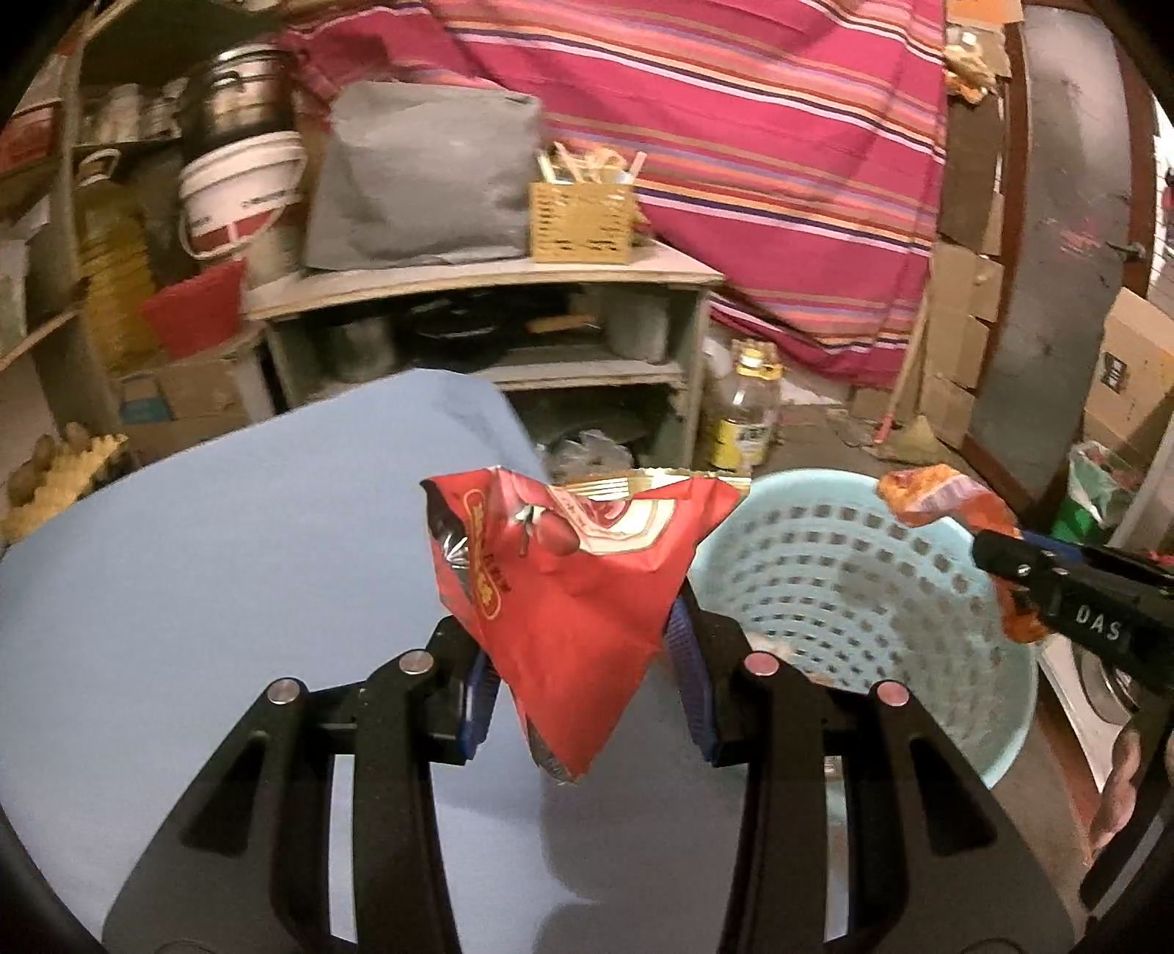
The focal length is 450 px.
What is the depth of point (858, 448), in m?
1.269
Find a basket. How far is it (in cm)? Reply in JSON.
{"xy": [585, 220], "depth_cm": 61.6}
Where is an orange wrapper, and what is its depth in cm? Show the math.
Pixel: (564, 588)
Opposite edges: (428, 515), (662, 638)
Size in the image = √((662 - 428)² + (638 - 515)²) = 264 px
Physical size ≈ 5.6 cm
Depth = focal length · physical size / size in the image = 450 · 5.6 / 264 = 9.5 cm
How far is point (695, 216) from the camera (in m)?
0.910
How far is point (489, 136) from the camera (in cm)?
56.2
